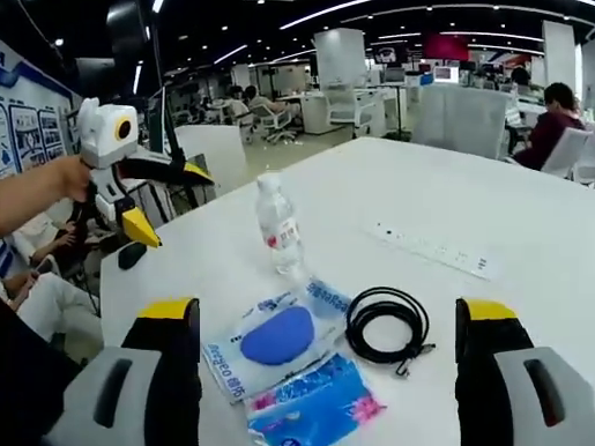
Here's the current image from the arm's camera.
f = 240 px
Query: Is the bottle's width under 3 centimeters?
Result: no
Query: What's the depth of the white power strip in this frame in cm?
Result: approx. 36.7 centimeters
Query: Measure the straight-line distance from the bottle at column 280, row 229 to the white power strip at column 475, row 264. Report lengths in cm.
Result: approx. 34.8 centimeters
